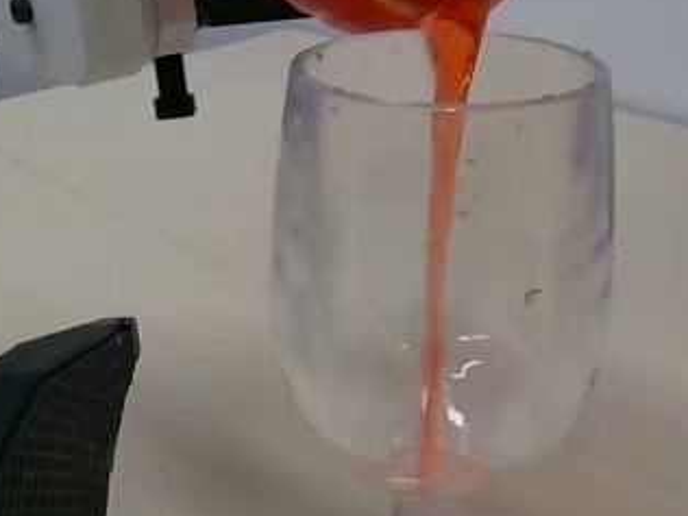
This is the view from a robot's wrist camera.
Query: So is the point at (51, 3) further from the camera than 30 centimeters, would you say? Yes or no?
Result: No.
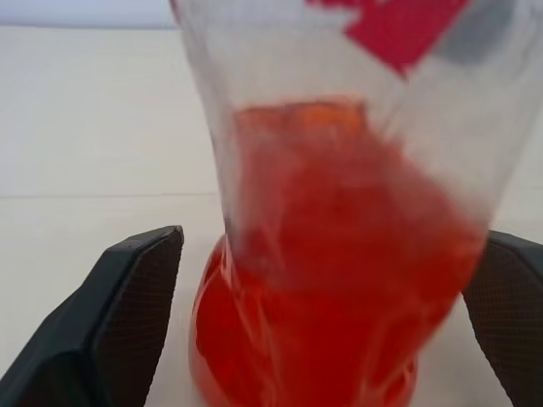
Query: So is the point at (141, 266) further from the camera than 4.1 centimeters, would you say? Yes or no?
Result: Yes.
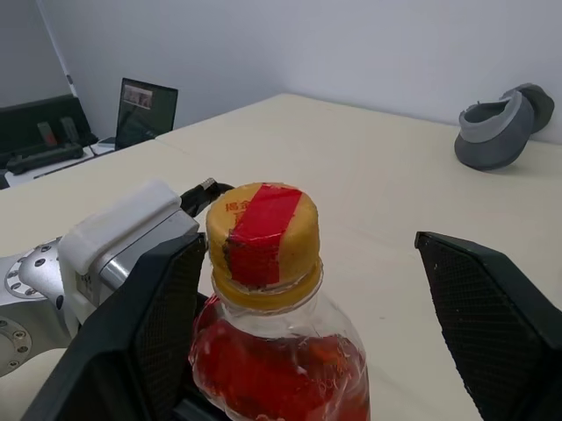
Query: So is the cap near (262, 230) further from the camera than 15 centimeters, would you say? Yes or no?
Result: No.
